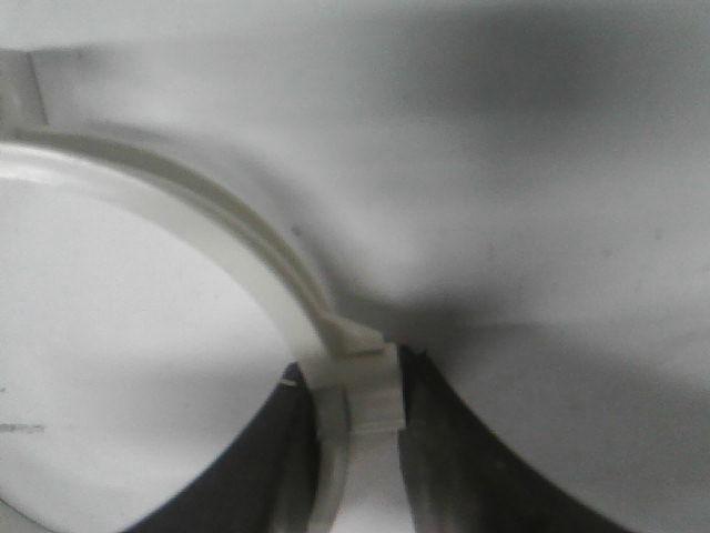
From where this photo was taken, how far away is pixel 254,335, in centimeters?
Roughly 12.4 centimeters.
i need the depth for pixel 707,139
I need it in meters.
Roughly 0.106 meters.
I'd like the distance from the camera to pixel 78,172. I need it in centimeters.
Somewhere near 10.1 centimeters.
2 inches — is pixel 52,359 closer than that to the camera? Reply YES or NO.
NO
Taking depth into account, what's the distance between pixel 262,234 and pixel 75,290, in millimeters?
Roughly 50 millimeters.
